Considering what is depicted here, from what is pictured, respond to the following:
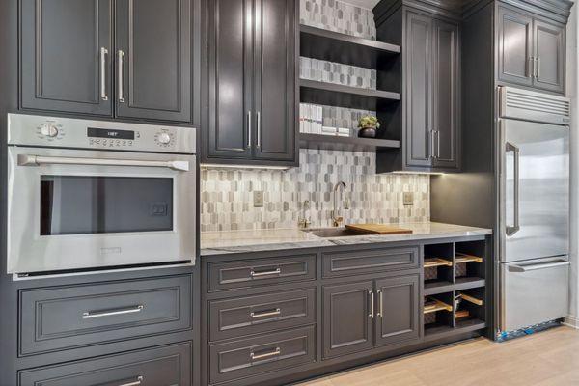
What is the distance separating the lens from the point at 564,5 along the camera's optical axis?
286 centimetres

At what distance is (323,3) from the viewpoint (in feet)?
9.07

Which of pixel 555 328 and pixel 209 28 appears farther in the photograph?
pixel 555 328

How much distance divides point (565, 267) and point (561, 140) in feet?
3.73

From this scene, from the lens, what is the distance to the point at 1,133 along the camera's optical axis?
1367 millimetres

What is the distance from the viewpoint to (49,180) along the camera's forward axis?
4.71ft

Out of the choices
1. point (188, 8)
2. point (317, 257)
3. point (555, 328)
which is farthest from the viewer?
point (555, 328)

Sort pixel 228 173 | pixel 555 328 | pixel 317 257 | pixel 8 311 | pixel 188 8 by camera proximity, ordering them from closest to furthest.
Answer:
pixel 8 311
pixel 188 8
pixel 317 257
pixel 228 173
pixel 555 328

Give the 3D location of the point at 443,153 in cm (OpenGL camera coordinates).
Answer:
(134, 34, -277)

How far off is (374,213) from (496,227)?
96 cm

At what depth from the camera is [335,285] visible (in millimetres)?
2074

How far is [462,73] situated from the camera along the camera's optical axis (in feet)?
9.35

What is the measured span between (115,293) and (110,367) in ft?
1.16

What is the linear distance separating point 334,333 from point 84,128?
6.04 ft

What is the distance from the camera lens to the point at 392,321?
2.26 m

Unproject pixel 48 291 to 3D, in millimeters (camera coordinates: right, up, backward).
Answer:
(-1090, -448, -1445)

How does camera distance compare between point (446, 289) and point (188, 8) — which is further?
point (446, 289)

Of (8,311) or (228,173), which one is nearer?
(8,311)

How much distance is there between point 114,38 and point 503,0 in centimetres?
292

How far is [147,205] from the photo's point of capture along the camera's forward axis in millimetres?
1614

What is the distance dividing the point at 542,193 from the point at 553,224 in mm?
313

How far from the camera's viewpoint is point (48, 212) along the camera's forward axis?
1437 mm

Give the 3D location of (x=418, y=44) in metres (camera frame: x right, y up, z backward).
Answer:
(1.07, 1.24, -2.66)
